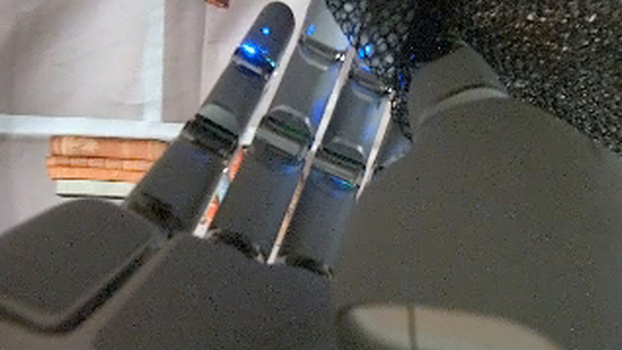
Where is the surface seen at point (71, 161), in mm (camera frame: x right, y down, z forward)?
(-263, -14, 483)

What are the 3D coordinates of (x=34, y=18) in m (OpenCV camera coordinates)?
(-0.288, -0.151, 0.456)

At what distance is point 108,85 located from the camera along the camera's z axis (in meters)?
0.47

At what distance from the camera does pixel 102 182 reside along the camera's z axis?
0.49m

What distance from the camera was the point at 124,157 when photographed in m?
0.49

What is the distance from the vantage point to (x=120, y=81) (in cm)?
47.3

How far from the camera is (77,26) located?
0.46 metres

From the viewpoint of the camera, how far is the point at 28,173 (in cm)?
48.2

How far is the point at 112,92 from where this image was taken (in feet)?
1.56

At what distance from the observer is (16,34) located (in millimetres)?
458

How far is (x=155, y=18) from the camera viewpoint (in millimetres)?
465
